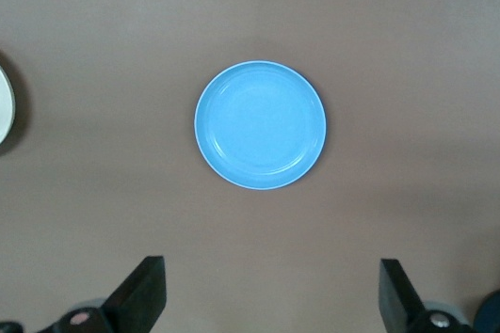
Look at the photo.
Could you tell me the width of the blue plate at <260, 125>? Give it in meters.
0.201
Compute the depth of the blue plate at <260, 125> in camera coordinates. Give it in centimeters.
56.6
